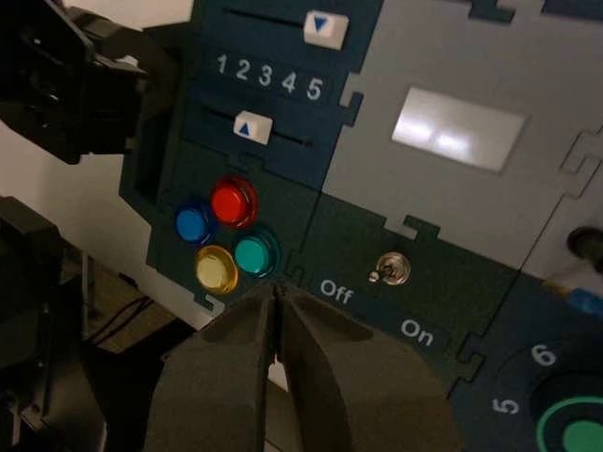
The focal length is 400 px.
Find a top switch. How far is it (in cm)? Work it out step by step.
Location: (393, 268)
Edge pixels: (375, 265), (410, 271)
Apparent size = sqrt((410 - 375)^2 + (271 - 265)^2) = 36 px
True size: about 1.7 cm
Distance from the camera = focal length * true size / apparent size = 400 * 1.7 / 36 = 18.9 cm
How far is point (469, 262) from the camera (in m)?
0.19
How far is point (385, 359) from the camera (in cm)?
7.9
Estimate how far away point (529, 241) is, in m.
0.17
